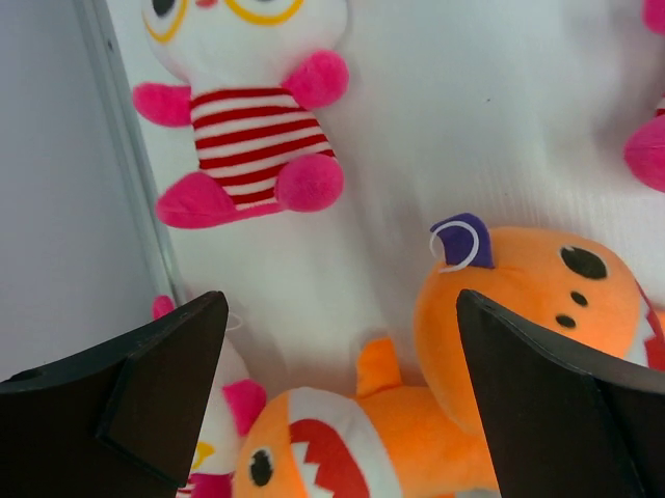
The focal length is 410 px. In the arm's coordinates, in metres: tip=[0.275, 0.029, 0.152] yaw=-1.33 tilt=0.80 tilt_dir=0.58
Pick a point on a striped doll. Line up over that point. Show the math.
Striped doll: at (266, 156)
Spot straight below the gripper: (409, 252)
Error right in the picture ≈ -0.074 m
Error up in the picture ≈ 0.063 m
Picture right, in the arm's axes = (cos(yaw), sin(yaw)) = (cos(-1.33), sin(-1.33)) = (0.238, -0.971)
Picture up, in the arm's axes = (-sin(yaw), cos(yaw)) = (0.971, 0.238)
Move = error right · picture right + error up · picture up = -0.074 · (0.238, -0.971) + 0.063 · (0.971, 0.238) = (0.044, 0.087) m
Goal = tip + move = (0.275, 0.029) + (0.044, 0.087) = (0.319, 0.116) m
Length of the move = √(0.044² + 0.087²) = 0.097 m
Lined up before the move (within 0.02 m)? 0.097 ≥ 0.02, so no
